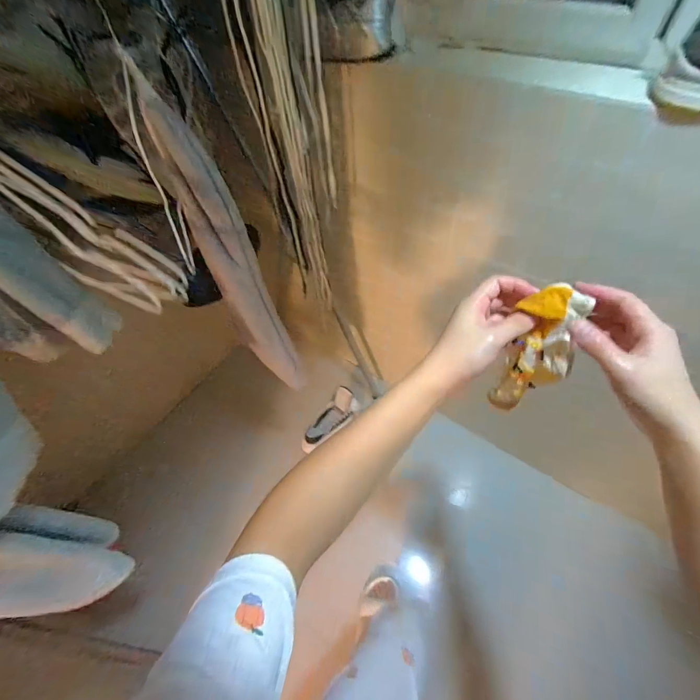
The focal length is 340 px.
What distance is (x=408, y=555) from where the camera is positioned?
3.761 ft

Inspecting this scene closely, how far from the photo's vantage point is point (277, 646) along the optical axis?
24.4 centimetres

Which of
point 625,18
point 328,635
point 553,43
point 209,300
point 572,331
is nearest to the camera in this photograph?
point 572,331

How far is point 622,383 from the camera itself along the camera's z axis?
276mm

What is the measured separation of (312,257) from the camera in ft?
2.54

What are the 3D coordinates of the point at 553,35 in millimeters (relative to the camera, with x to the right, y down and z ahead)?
(285, -441, 482)

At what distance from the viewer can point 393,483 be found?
1239 millimetres

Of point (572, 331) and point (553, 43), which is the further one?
point (553, 43)

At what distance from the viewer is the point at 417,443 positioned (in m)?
1.27

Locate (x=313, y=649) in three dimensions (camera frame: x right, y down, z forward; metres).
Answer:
(-0.109, 0.886, 1.015)

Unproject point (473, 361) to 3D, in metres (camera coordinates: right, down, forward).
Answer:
(0.113, 0.010, 0.314)

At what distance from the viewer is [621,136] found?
45.7cm

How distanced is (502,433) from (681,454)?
0.95 meters

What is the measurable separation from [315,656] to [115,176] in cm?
131.9

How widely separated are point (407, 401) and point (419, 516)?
1.02 meters

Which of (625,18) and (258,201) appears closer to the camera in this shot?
(625,18)

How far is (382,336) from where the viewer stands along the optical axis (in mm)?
1260

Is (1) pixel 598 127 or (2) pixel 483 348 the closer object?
(2) pixel 483 348

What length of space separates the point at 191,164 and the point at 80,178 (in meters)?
0.30

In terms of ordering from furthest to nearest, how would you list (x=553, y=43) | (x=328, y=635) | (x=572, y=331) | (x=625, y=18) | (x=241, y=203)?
1. (x=328, y=635)
2. (x=241, y=203)
3. (x=553, y=43)
4. (x=625, y=18)
5. (x=572, y=331)

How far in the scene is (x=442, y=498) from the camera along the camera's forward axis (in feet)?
3.88

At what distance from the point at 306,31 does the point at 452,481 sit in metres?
1.23

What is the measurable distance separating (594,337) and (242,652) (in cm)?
34.5
